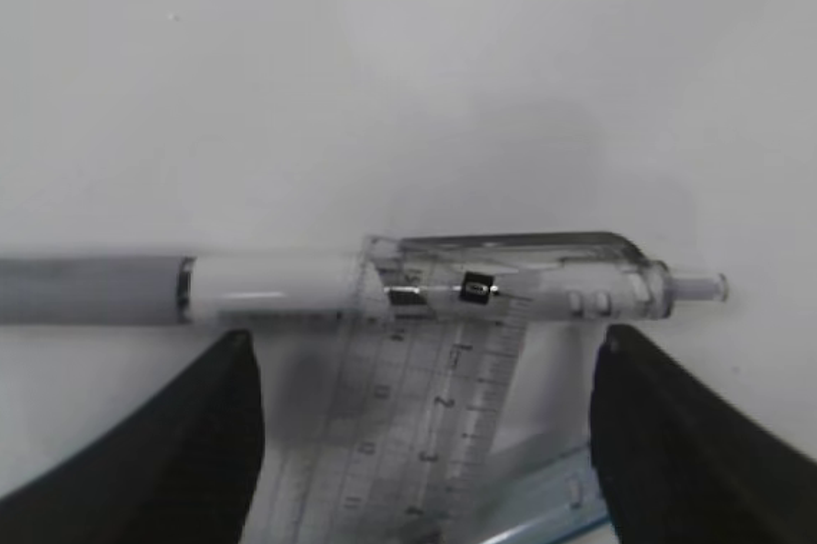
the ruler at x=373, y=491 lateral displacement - left: 0.01 meters
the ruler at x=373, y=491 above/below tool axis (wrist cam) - down: 0.02 meters
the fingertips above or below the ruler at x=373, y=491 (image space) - above
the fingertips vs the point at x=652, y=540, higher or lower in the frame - higher
